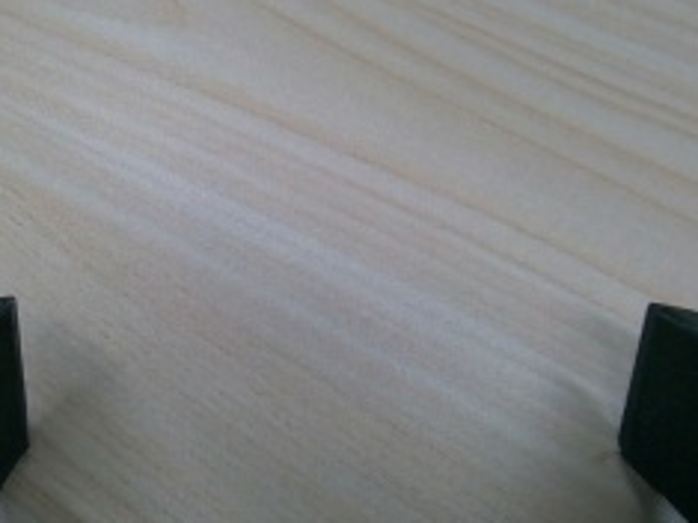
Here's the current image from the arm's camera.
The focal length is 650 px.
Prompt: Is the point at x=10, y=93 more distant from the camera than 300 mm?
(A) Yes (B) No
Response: B

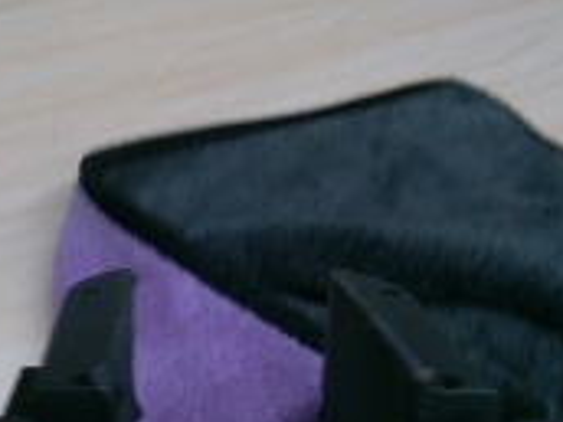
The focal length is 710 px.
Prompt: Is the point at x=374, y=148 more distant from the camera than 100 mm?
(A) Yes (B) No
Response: A

